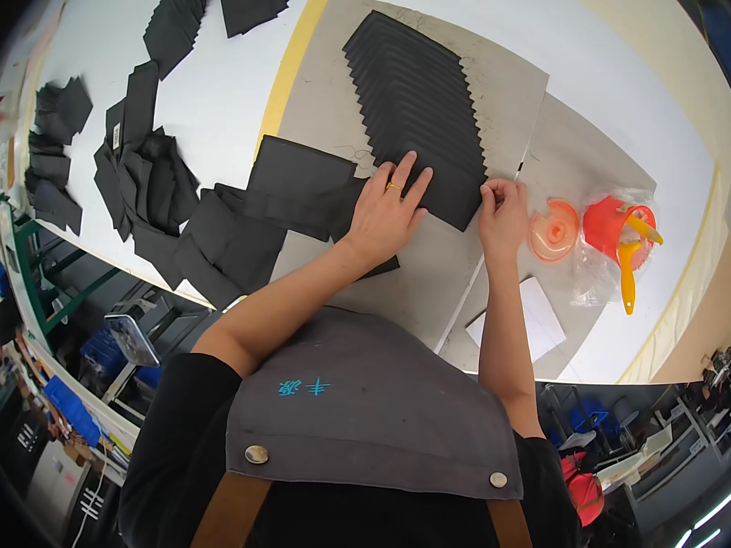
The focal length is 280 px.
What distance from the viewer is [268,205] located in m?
0.41

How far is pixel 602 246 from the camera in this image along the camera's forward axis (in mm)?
320

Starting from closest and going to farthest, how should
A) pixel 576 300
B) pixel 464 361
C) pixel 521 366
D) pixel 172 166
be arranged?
pixel 521 366 → pixel 172 166 → pixel 576 300 → pixel 464 361

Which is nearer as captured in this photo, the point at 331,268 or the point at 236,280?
the point at 331,268

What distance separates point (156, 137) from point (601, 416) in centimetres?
342.2

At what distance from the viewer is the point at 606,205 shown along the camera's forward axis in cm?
33.1

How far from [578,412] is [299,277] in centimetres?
245.5

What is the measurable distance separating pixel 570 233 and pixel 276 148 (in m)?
0.51

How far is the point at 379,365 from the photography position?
9.16 inches

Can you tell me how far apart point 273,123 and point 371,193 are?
0.618 ft

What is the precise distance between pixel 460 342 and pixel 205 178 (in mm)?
544

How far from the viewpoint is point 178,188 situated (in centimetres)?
39.4

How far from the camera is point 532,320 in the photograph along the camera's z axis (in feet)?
1.57

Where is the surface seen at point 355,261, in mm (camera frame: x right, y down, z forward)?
(-13, -15, 348)

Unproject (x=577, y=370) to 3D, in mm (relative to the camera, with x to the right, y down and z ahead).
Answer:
(553, 260, 554)

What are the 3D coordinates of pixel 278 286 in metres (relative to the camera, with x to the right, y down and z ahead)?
(-0.102, 0.015, 0.319)

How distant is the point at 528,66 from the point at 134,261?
32.50 inches

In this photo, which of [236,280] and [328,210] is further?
[236,280]

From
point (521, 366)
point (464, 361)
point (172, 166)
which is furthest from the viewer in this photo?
point (464, 361)

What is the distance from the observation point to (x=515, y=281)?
355 millimetres

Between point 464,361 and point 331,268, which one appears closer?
point 331,268

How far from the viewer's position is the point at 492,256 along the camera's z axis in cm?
35.4

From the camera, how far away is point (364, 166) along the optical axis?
1.258ft
